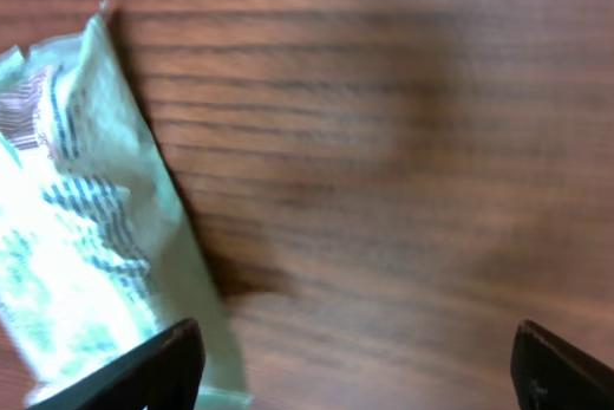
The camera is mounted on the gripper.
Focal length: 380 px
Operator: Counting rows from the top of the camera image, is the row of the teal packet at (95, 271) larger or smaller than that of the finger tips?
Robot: The row number is smaller for the teal packet at (95, 271).
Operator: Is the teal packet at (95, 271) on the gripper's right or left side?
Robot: I'm going with left.
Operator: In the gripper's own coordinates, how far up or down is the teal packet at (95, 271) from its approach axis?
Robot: Roughly 0.6cm up.
